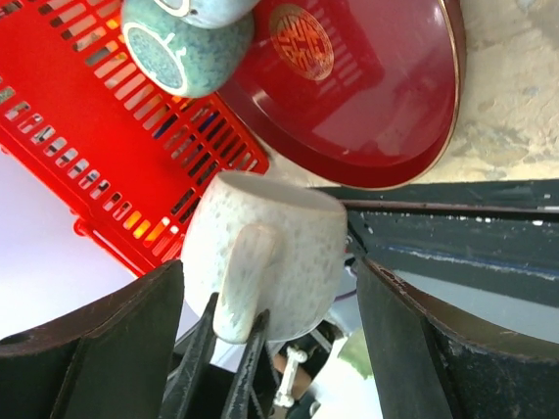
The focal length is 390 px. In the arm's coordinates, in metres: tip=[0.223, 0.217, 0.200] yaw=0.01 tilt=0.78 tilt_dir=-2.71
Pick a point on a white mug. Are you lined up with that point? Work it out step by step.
White mug: at (263, 245)
Where the gripper would land if lowered vertically: (510, 11)
Gap right in the picture ≈ -0.009 m
Gap up in the picture ≈ -0.008 m
Picture right, in the arm's axes = (cos(yaw), sin(yaw)) = (cos(0.01), sin(0.01)) = (1.000, 0.010)
Picture up, in the arm's axes = (-sin(yaw), cos(yaw)) = (-0.010, 1.000)
Move = gap right · picture right + gap up · picture up = -0.009 · (1.000, 0.010) + (-0.008) · (-0.010, 1.000) = (-0.009, -0.008) m
Goal = tip + move = (0.223, 0.217) + (-0.009, -0.008) = (0.214, 0.209) m
Length of the move = √((-0.009)² + (-0.008)²) = 0.012 m
Lined up (within 0.02 m)? 0.012 < 0.02, so yes
